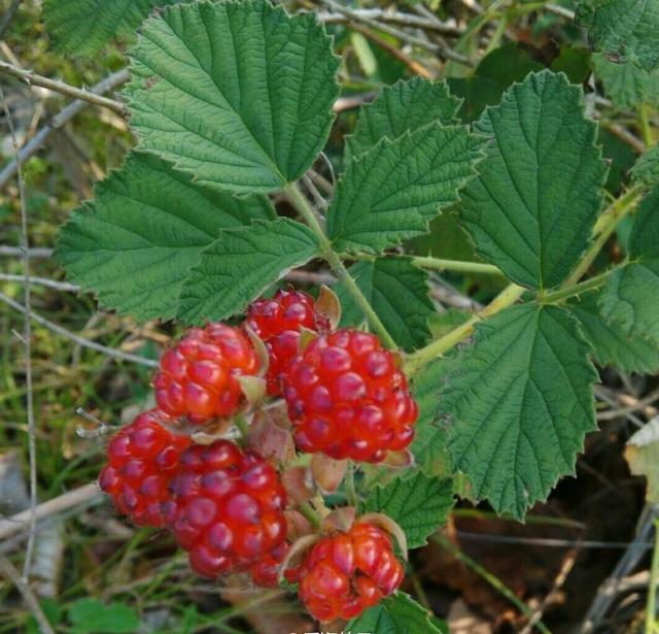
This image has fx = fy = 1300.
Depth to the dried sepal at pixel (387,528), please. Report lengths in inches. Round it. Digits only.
6
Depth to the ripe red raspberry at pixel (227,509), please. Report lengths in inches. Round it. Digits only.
6
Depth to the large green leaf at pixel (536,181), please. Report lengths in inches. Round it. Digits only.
7
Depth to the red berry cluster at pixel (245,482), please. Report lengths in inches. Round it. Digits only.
6
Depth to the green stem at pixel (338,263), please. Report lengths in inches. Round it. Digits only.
7
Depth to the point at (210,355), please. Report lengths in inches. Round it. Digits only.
6
